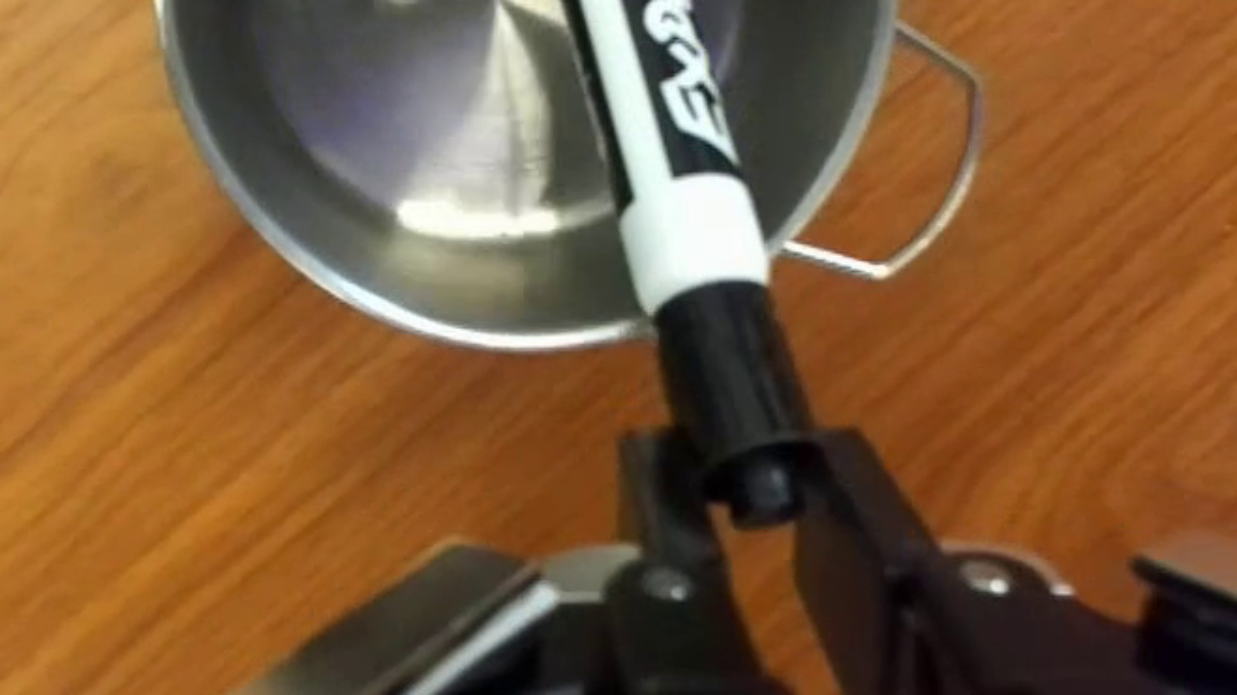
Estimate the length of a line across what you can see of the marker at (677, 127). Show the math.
True size ≈ 1.6 cm
Edges: (607, 146), (725, 115)
Apparent size = √((725 - 607)² + (146 - 115)²) = 122 px
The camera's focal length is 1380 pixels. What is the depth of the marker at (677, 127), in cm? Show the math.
Distance from the camera = focal length × true size / apparent size = 1380 × 1.6 / 122 = 18.1 cm
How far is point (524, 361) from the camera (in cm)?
25.8
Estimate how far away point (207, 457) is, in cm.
25.7
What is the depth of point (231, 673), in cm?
26.8
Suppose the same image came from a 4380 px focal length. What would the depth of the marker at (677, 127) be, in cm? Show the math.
Distance from the camera = focal length × true size / apparent size = 4380 × 1.6 / 122 = 57.4 cm
